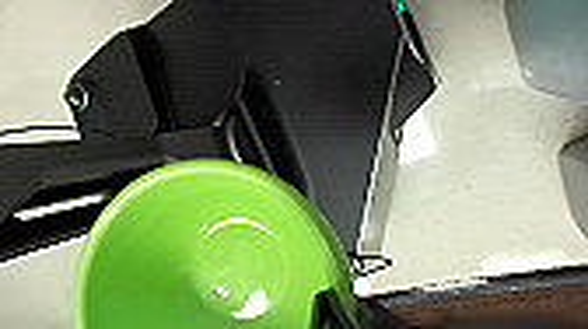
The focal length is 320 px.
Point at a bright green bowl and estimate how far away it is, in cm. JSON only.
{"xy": [211, 253], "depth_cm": 19.0}
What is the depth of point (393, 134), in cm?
47.2
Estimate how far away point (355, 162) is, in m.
0.415
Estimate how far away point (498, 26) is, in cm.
58.1
